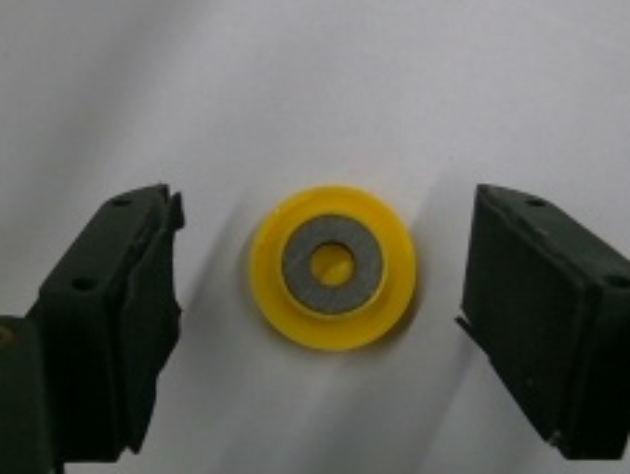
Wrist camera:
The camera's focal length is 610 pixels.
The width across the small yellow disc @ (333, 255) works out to 3 cm.
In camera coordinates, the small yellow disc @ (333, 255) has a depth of 11 cm.
